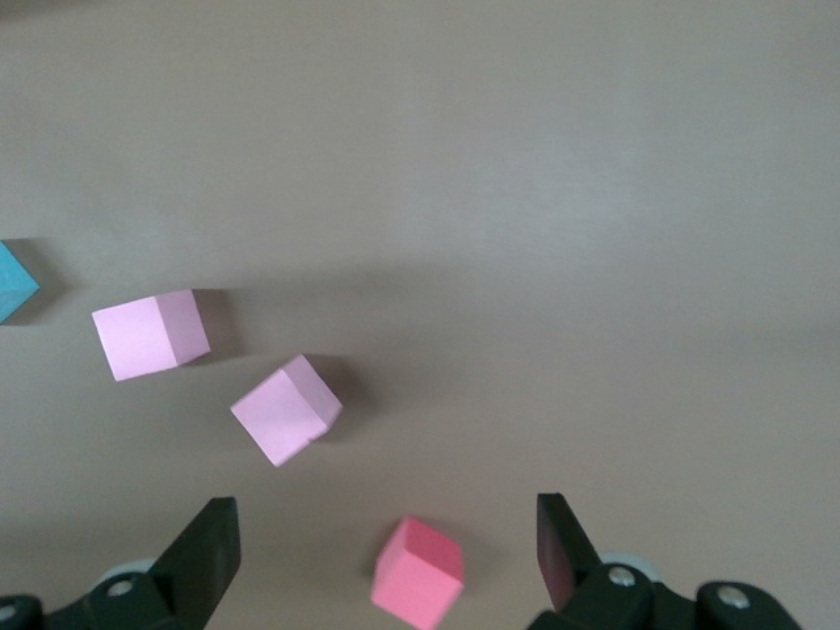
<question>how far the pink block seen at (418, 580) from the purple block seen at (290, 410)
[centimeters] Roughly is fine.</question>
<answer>19</answer>
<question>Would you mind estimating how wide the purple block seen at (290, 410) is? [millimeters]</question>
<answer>76</answer>
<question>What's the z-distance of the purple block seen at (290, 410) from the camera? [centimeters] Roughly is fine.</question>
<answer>43</answer>
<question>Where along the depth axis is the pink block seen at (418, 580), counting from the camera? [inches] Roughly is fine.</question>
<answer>17</answer>
